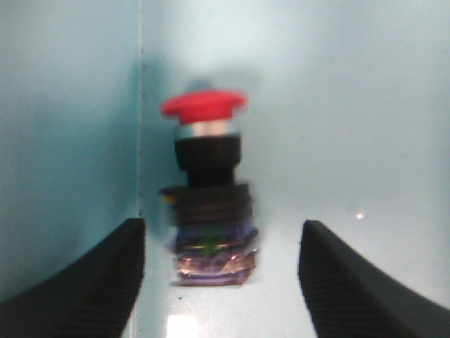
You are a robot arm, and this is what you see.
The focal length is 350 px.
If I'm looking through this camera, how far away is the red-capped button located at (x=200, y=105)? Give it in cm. 15.9 centimetres.
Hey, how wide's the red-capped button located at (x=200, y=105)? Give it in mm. 14 millimetres.
